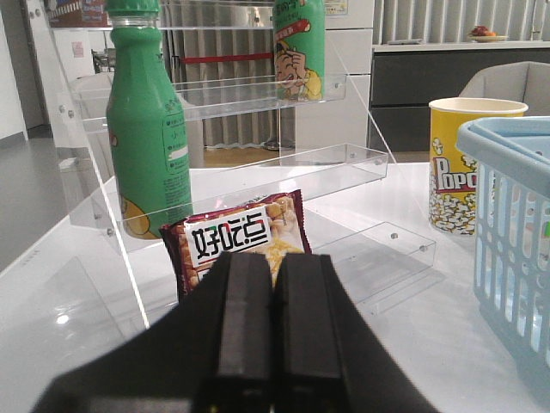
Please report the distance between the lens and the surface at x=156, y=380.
6.3 cm from the camera.
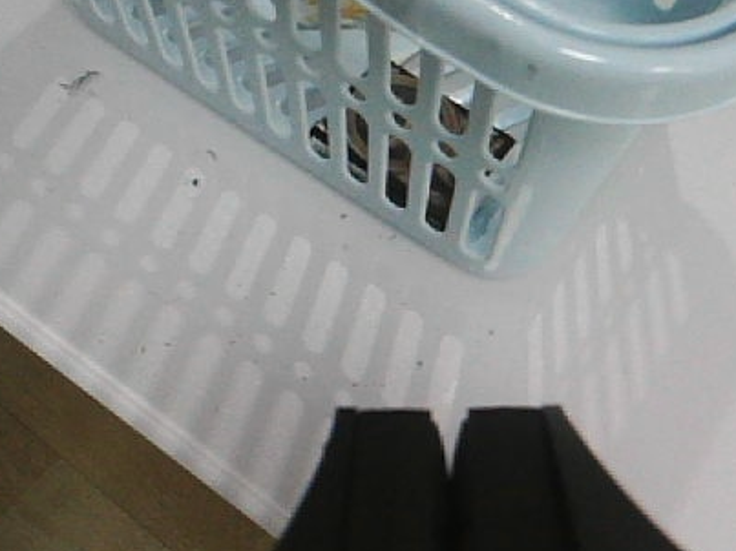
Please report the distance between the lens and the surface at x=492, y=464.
10.0 cm from the camera.
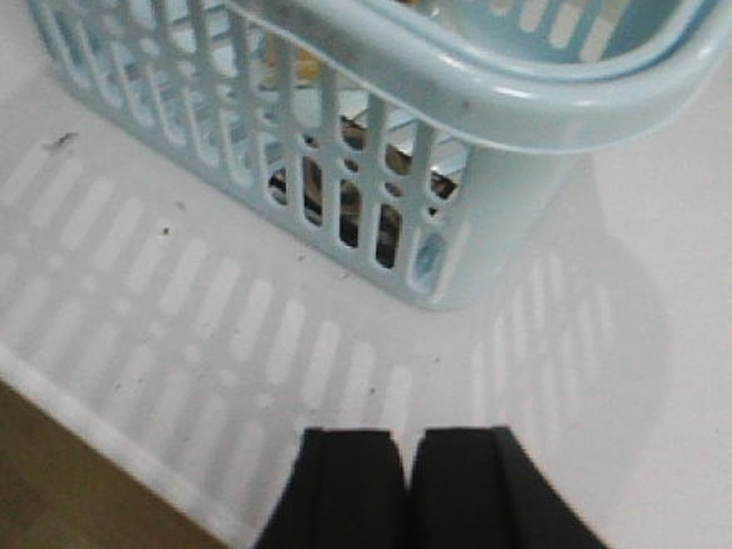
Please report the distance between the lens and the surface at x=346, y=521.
9.0 cm from the camera.
